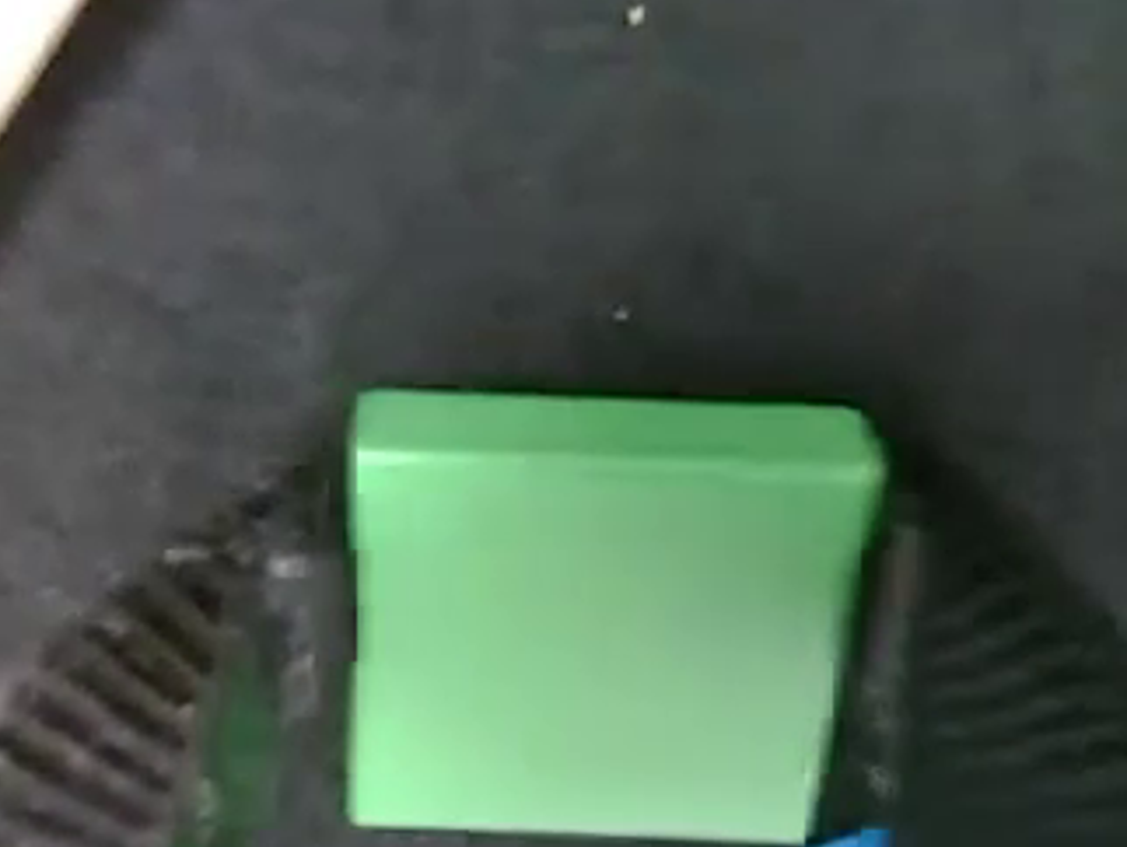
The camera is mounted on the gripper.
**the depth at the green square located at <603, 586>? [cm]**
11 centimeters

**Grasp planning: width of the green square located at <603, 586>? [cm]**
3 centimeters

